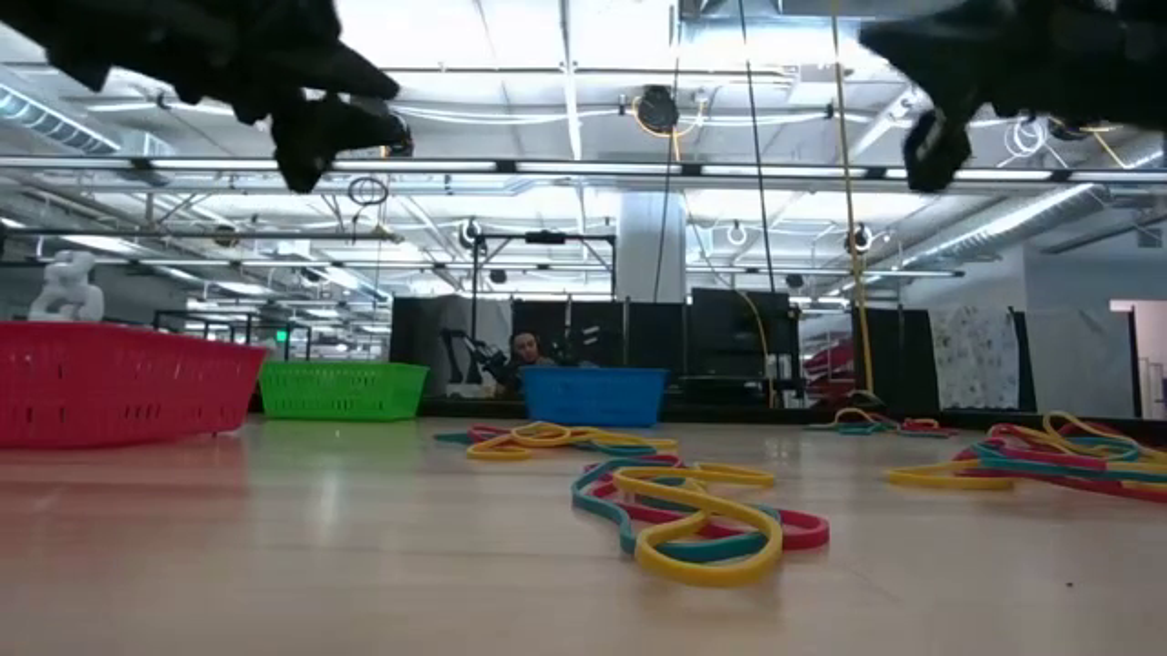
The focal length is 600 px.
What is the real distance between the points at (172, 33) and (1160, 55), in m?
0.575
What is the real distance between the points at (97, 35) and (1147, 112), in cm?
63.8
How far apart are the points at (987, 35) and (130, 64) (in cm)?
51.9
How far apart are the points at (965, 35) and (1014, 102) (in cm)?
5.7
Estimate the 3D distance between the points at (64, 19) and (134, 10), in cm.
4.8
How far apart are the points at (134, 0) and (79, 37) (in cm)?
4.8
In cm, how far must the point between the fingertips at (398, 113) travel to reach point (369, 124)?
3.1
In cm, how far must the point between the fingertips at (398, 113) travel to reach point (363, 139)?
3.2
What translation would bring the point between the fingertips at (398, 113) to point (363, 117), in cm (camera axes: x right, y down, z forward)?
-3.0, -0.5, 2.2
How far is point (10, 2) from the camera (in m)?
0.362
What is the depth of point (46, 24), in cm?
38.1
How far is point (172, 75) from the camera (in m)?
0.374
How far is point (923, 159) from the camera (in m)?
0.433
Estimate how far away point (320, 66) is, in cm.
34.7
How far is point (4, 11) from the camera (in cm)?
36.4
